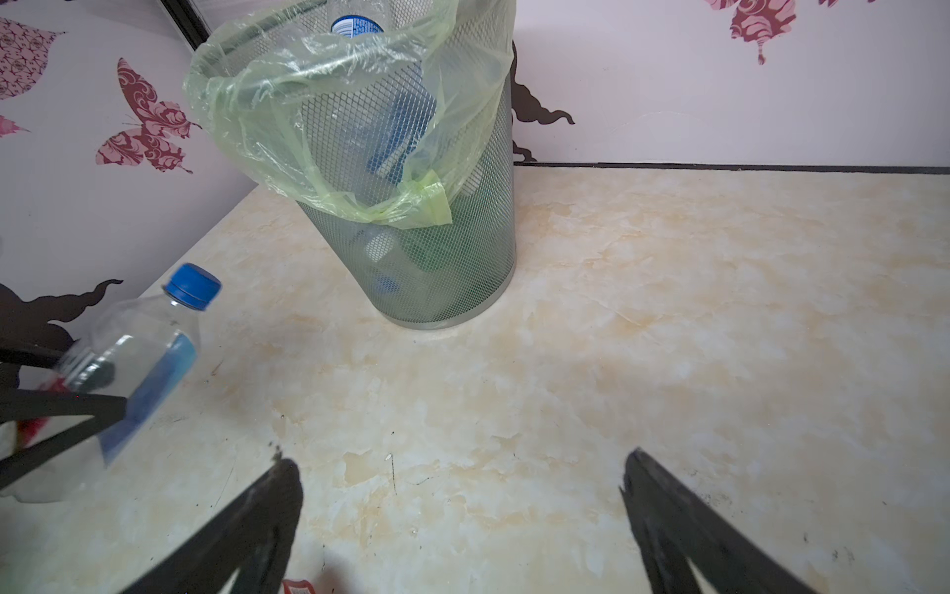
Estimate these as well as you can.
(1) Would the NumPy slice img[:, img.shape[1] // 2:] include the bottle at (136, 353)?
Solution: no
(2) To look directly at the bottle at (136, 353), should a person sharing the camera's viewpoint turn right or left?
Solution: left
